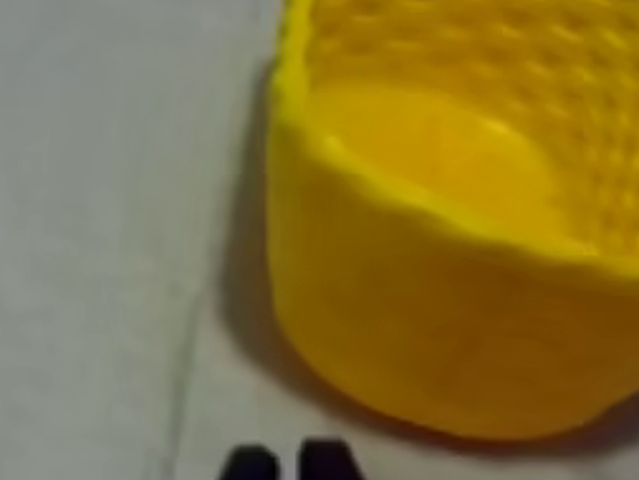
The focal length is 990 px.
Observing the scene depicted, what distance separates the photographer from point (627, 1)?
42.2cm

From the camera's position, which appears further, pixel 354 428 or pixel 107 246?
pixel 107 246

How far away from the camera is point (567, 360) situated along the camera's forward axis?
0.292 meters

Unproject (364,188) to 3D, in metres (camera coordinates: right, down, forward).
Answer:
(0.012, -0.013, 0.255)

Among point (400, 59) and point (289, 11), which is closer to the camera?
point (289, 11)

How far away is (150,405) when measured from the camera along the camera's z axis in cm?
31.4

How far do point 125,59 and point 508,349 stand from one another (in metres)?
0.236

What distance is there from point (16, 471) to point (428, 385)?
0.433ft

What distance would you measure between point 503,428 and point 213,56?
0.226 metres

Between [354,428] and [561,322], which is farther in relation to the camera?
[354,428]

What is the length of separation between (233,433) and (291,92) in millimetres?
115

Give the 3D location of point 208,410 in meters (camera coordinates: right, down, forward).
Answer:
(-0.036, 0.056, 0.319)

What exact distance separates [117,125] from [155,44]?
6.2 centimetres

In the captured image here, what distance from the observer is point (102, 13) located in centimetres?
45.5

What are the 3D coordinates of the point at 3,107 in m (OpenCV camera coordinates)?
(-0.132, -0.055, 0.393)

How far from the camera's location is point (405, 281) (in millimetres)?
273

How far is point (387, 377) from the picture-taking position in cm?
31.4

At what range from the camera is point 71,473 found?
28.8 cm

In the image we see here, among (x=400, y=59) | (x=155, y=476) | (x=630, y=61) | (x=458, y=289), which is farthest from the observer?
(x=400, y=59)

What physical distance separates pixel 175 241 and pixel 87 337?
58mm

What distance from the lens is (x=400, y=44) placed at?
17.83 inches

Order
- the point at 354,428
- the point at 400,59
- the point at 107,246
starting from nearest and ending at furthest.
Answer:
the point at 354,428 → the point at 107,246 → the point at 400,59

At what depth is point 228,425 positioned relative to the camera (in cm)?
31.7
